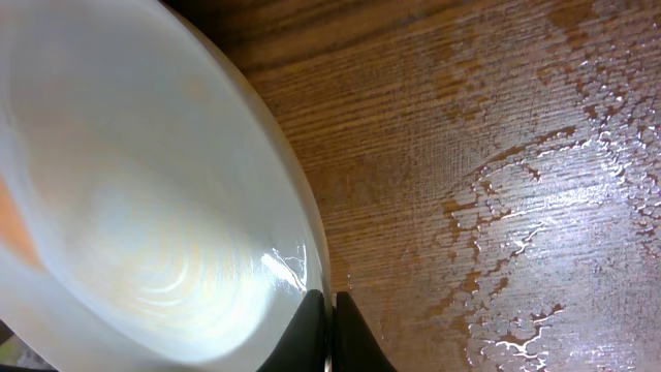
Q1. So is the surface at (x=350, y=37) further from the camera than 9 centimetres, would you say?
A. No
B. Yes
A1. B.

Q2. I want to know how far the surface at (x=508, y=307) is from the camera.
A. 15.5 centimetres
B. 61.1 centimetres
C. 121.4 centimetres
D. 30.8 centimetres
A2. A.

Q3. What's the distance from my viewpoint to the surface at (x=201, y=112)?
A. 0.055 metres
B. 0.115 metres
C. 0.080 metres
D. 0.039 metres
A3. B.

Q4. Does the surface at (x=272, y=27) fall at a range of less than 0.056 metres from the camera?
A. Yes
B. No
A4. B.

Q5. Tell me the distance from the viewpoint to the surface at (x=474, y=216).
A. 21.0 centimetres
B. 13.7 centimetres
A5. B.

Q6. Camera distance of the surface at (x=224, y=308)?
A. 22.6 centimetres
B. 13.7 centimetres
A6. B.

